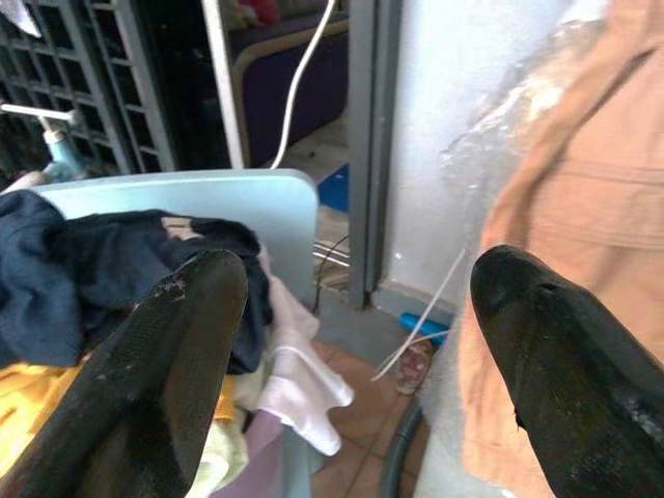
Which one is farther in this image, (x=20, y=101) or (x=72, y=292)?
(x=20, y=101)

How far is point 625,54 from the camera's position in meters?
0.19

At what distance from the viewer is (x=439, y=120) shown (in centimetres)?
79.7

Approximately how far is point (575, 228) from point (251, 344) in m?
0.21

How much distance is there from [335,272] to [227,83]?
565 mm

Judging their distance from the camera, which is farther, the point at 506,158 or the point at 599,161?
the point at 506,158

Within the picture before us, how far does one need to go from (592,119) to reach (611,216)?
0.05 metres

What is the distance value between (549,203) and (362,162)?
2.168 ft

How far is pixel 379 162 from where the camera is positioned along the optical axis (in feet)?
2.81

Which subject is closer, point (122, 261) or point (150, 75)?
point (122, 261)

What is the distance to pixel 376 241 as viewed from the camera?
95.0 centimetres

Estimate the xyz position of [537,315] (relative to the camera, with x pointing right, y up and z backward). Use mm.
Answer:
(35, -13, -75)

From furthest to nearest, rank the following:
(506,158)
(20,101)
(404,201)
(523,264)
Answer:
1. (20,101)
2. (404,201)
3. (506,158)
4. (523,264)

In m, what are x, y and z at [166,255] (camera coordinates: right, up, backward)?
(-0.123, -0.008, -0.303)

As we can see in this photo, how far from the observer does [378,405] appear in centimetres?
90.9

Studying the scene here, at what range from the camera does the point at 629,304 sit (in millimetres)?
217

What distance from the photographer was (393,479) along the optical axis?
2.619 feet

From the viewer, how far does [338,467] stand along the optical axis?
0.85 metres

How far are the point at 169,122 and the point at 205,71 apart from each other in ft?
0.55

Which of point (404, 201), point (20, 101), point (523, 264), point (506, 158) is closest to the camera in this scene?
point (523, 264)

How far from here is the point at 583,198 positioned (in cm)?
21.5

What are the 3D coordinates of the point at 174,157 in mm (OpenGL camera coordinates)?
(-451, 243, -1171)

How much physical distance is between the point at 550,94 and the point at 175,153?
1123mm
